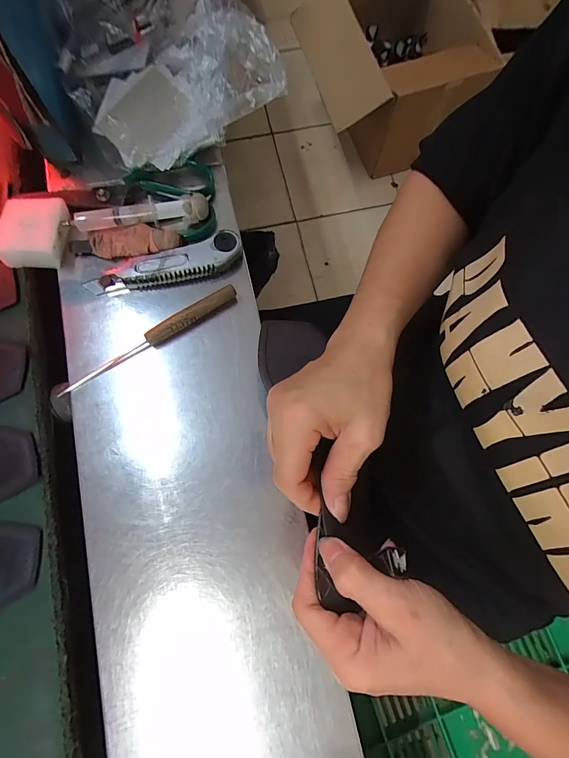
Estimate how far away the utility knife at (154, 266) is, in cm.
38.0
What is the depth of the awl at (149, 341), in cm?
36.7
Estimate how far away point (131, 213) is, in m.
0.38
